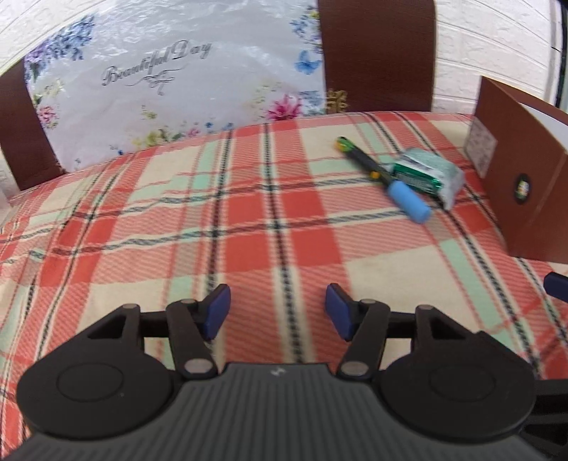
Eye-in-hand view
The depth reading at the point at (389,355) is 4.8 in.
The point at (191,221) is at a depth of 8.5 in.
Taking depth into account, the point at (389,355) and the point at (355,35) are 15.4 in apart.
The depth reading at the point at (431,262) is 6.6 in.
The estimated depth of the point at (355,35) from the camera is 11.6 in.
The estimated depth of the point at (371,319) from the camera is 3.4 in.
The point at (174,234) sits 8.2 in from the camera.
